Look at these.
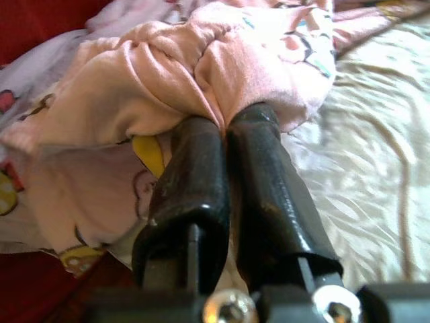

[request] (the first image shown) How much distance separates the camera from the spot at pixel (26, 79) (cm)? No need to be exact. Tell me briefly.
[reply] Approximately 39 cm.
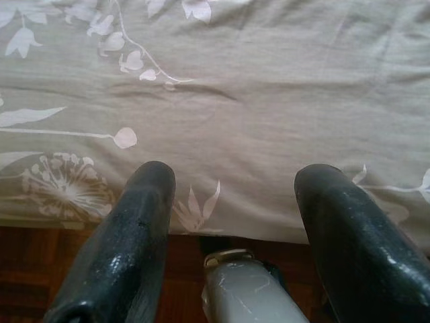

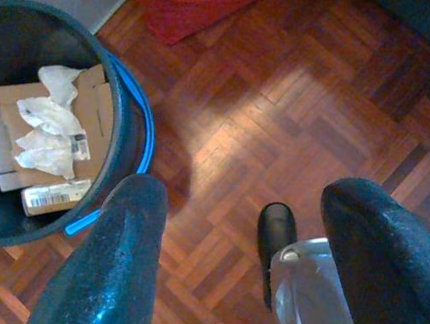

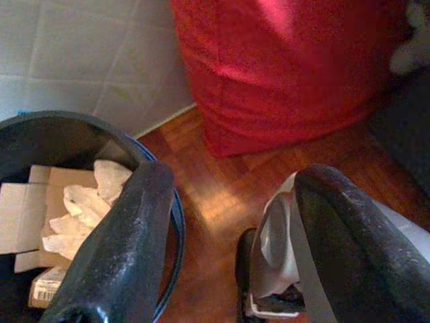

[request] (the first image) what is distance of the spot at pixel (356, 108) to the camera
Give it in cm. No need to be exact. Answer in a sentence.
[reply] I'd estimate 44 cm.
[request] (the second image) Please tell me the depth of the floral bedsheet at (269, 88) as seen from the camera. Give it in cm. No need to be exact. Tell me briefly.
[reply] Approximately 26 cm.
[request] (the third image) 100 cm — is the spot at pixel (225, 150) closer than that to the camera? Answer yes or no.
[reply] Yes.
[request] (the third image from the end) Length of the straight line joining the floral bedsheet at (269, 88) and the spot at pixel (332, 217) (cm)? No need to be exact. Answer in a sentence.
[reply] That's roughly 20 cm.
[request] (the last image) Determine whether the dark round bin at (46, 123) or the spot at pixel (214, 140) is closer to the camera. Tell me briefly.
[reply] Going with the dark round bin at (46, 123).
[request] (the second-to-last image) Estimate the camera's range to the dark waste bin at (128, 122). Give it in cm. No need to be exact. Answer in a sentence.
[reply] The depth is 45 cm.
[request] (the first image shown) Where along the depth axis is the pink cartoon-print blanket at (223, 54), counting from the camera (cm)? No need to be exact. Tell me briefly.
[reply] Roughly 9 cm from the viewpoint.
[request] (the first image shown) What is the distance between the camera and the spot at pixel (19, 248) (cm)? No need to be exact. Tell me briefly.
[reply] Estimated at 40 cm.
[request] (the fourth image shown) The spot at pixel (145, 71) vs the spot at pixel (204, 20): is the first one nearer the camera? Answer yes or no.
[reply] No.
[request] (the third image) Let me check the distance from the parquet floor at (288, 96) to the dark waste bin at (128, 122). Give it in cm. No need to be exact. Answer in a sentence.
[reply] That's roughly 32 cm.
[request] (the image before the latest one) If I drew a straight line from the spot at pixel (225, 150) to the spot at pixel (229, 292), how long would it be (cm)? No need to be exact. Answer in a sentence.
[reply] The distance is about 26 cm.
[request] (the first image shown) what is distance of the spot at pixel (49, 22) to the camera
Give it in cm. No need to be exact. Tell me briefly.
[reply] Estimated at 44 cm.
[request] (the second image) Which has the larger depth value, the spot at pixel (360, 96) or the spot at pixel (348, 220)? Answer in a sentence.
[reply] The spot at pixel (360, 96) is deeper.
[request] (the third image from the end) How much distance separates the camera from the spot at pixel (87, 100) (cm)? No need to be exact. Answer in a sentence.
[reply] It's 26 cm away.
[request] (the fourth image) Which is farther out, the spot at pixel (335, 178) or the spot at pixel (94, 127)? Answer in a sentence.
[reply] The spot at pixel (94, 127) lies farther out.
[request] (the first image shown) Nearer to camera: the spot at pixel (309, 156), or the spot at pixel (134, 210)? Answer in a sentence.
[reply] Pretty sure it's the spot at pixel (134, 210).
